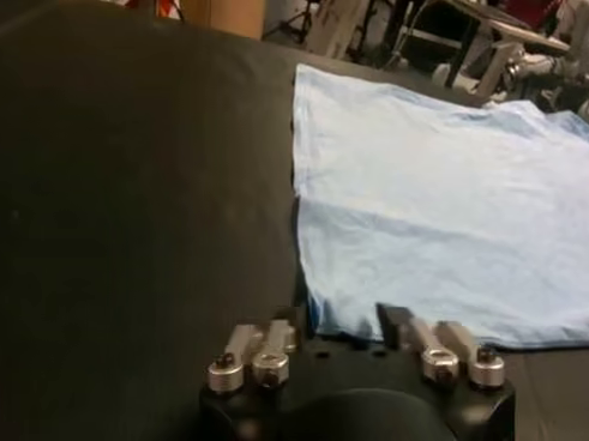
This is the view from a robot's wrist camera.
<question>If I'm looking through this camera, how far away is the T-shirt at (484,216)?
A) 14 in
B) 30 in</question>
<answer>A</answer>
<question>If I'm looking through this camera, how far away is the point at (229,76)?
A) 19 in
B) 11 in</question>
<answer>A</answer>
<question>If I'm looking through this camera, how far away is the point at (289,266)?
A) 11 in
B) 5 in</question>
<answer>A</answer>
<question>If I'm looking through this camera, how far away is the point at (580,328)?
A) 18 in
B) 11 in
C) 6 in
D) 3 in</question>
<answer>B</answer>
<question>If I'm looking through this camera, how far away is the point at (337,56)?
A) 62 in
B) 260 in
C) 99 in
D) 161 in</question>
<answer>C</answer>
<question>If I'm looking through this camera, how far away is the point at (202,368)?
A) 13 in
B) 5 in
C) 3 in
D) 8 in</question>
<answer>D</answer>
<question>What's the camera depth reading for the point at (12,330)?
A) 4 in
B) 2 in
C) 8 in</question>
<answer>C</answer>
